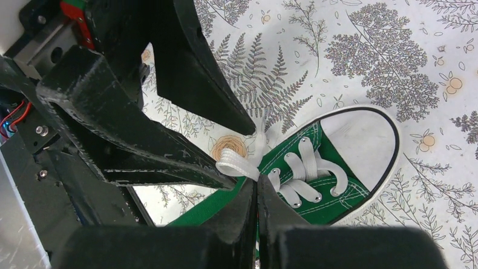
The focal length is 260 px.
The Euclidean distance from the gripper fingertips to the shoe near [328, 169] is 7.9 centimeters.
